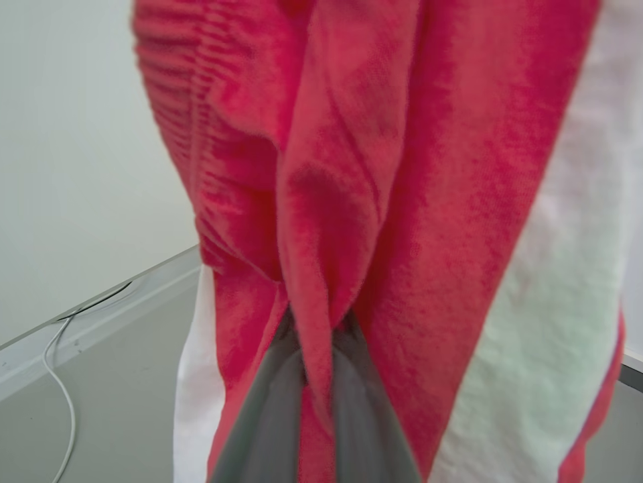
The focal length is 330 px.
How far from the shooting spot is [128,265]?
715 millimetres

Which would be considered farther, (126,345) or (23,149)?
(126,345)

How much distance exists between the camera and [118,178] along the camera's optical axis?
2.130 feet

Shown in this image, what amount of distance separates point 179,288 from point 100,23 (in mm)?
537

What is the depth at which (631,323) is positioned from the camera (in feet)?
1.690

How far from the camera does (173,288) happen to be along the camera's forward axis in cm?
79.9

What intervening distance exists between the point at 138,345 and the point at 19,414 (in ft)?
0.696

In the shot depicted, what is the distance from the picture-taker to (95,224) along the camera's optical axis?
2.089 feet

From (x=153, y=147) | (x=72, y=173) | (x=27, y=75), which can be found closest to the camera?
(x=27, y=75)

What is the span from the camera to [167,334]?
661 millimetres

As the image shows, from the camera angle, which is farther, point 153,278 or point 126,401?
point 153,278

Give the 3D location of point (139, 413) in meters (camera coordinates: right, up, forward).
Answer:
(-0.297, -0.279, 0.504)

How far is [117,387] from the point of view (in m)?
0.552

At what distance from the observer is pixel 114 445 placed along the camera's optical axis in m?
0.460

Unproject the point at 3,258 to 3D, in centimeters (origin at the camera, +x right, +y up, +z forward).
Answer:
(-54.3, -2.8, 53.8)

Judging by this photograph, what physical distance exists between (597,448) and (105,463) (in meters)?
0.736

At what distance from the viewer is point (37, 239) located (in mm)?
571

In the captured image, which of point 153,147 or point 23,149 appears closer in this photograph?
point 23,149

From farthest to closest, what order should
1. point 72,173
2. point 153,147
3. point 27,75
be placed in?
point 153,147 → point 72,173 → point 27,75

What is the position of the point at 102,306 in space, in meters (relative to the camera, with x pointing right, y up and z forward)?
(-0.474, -0.139, 0.689)

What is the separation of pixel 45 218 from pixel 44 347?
0.256 meters

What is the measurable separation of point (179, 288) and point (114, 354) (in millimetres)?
212

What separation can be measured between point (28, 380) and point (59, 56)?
0.572 meters
